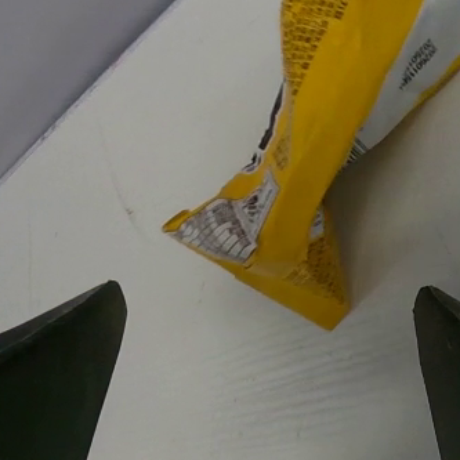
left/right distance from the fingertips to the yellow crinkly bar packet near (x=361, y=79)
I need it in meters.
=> Right: 0.023 m.
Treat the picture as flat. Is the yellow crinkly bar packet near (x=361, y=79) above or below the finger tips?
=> Above.
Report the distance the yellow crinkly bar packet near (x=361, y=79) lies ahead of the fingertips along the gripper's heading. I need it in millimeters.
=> 33 mm.
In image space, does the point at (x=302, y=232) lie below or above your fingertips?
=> Above.
